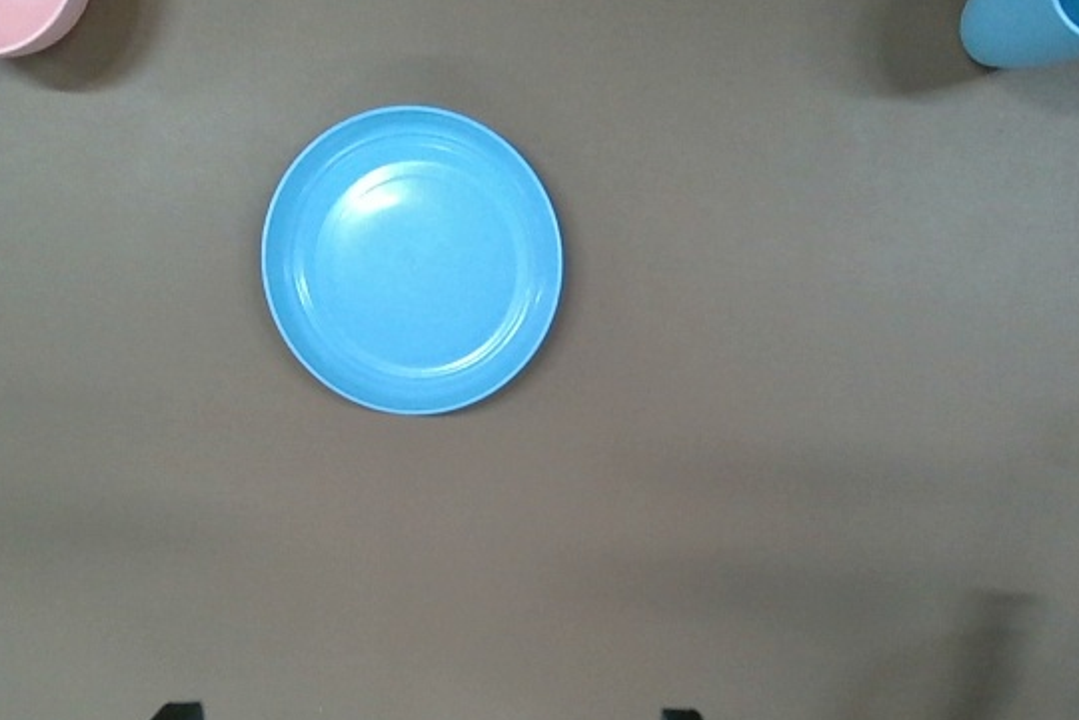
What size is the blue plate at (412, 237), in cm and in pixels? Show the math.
True size ≈ 20.0 cm
Edges: (411, 107), (411, 413)
Size in pixels = 413 − 107 = 306 px
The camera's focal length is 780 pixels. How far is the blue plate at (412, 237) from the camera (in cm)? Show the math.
Distance = focal length × true size / size in pixels = 780 × 20.0 / 306 = 51.0 cm
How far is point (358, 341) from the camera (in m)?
0.538
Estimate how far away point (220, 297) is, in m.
0.541
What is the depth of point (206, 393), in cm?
55.7
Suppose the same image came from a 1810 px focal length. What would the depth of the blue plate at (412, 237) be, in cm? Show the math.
Distance = focal length × true size / size in pixels = 1810 × 20.0 / 306 = 118.3 cm
